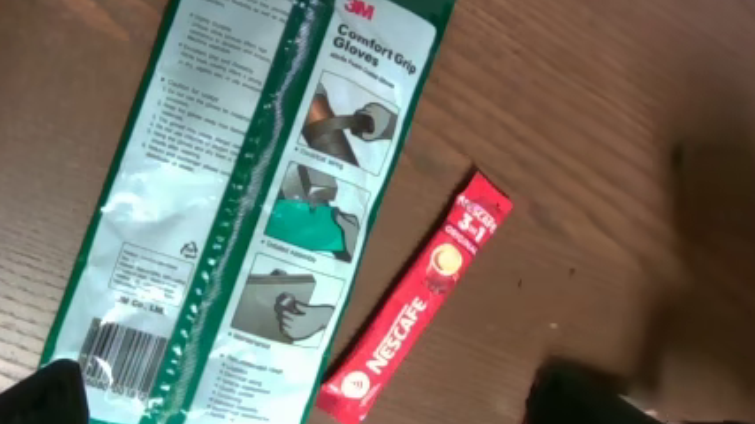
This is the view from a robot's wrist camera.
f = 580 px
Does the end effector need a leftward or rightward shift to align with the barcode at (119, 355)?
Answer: Left.
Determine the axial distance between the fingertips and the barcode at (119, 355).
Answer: Around 135 millimeters.
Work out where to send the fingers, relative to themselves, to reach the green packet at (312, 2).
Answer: Right by 4 millimeters, up by 31 millimeters, forward by 224 millimeters.
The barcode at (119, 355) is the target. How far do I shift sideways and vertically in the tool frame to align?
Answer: Left by 86 millimeters, down by 115 millimeters.
